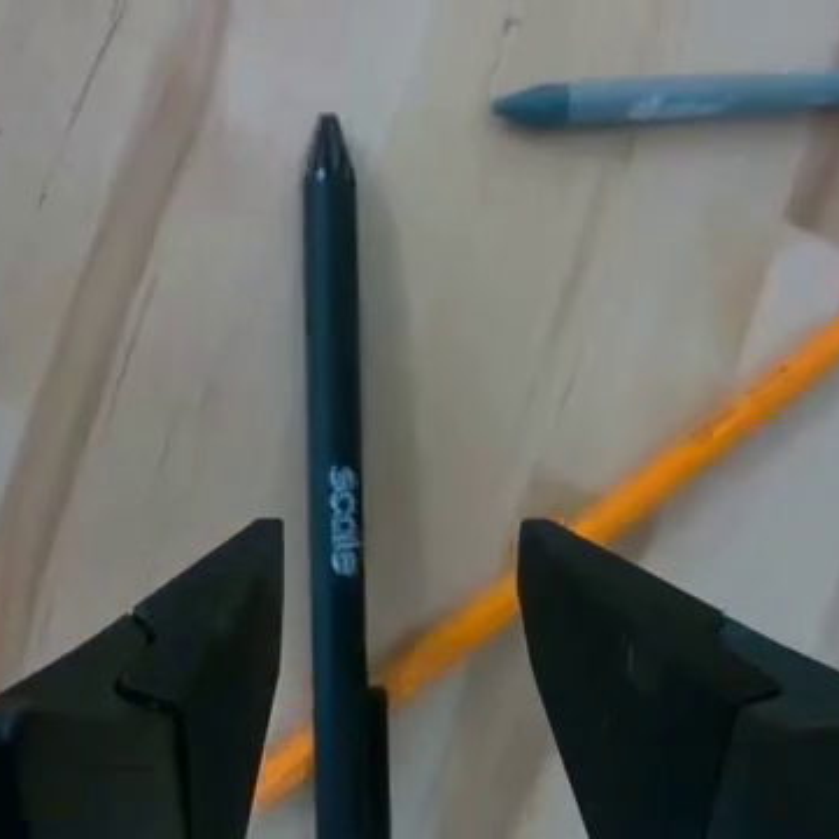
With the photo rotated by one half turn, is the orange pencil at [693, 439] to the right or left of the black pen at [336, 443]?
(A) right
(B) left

(B)

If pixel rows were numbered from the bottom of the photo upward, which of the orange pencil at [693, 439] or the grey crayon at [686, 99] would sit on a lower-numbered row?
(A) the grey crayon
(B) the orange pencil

(B)

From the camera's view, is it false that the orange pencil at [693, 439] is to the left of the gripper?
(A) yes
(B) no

(A)

